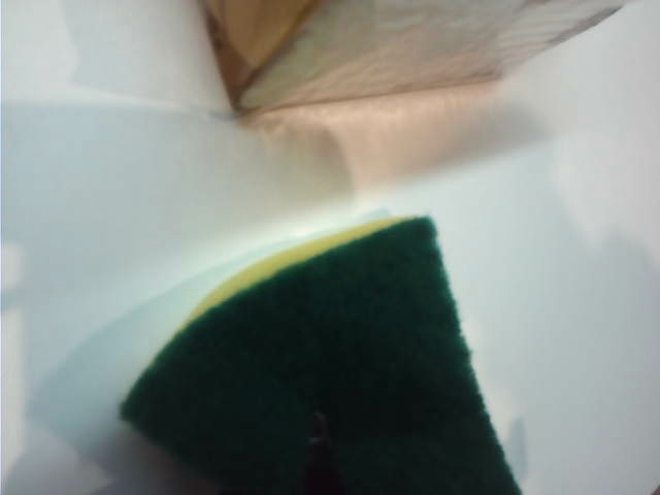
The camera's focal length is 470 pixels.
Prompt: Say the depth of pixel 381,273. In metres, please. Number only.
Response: 0.090

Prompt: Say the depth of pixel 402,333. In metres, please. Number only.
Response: 0.090

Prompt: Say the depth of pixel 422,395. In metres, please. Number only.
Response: 0.091

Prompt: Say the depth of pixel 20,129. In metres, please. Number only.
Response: 0.087

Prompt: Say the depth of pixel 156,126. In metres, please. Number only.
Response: 0.099

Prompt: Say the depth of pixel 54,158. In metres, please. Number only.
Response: 0.090

